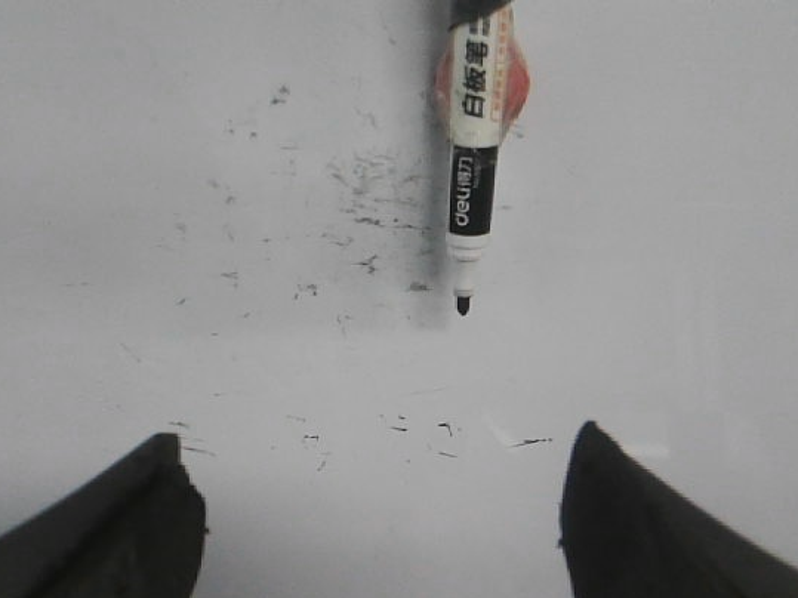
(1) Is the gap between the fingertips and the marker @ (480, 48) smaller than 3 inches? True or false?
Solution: false
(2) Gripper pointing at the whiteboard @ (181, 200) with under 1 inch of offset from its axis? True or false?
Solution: false
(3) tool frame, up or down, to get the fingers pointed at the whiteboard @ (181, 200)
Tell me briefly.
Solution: Move up.
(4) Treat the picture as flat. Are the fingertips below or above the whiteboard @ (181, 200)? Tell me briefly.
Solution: The fingertips appear below the whiteboard @ (181, 200) in the picture.
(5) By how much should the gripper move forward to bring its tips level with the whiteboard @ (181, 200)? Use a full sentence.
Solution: The fingertips would draw level with the whiteboard @ (181, 200) after a forward move of 155 millimetres.
